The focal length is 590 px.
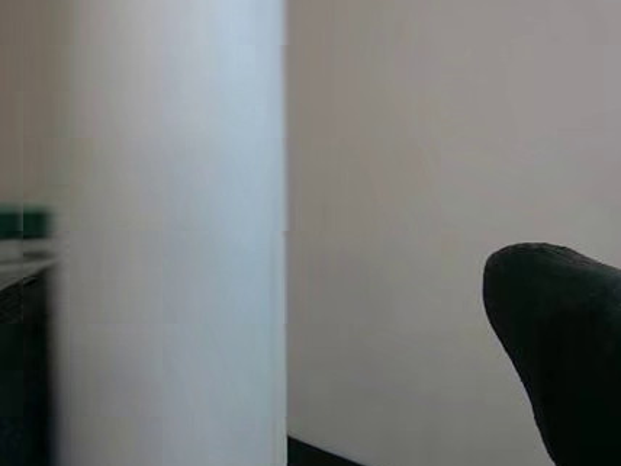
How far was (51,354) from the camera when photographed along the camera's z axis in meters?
0.065

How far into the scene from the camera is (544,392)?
82 mm

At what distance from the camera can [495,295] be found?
0.322 feet

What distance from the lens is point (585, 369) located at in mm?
74

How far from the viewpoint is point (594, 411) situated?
7.2 cm
